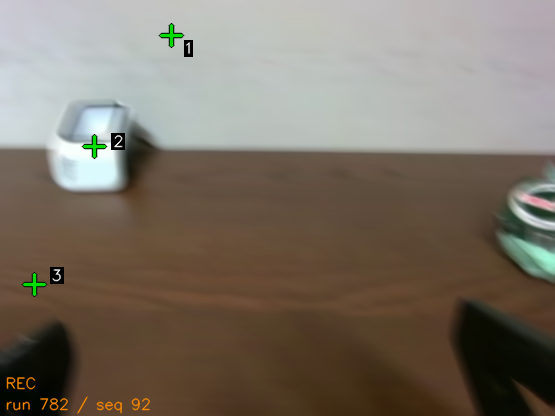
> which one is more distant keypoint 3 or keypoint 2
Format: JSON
{"estimate": "keypoint 2"}
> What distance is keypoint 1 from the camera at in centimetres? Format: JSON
{"estimate_cm": 52.6}
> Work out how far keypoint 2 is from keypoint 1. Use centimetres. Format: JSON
{"estimate_cm": 20.0}
